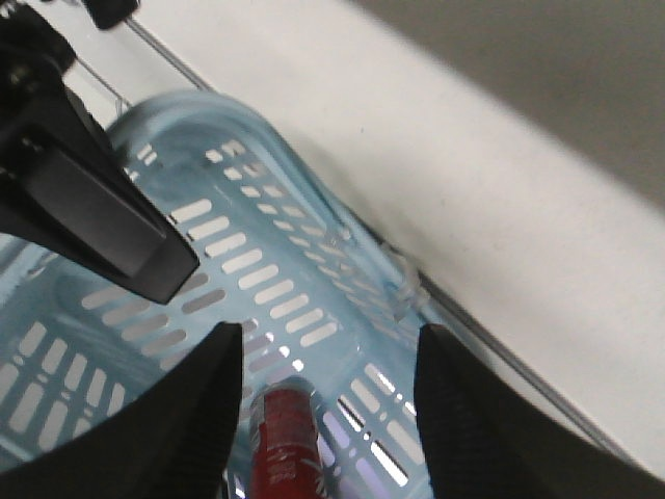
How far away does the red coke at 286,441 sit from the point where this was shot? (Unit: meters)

0.334 m or so.

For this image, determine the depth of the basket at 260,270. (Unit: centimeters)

It's roughly 39.8 cm from the lens.

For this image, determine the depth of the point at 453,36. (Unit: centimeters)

44.2 cm or so.

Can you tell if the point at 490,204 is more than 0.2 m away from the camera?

yes

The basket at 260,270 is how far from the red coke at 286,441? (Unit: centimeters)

Around 12.7 cm.

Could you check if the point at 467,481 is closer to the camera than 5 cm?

no

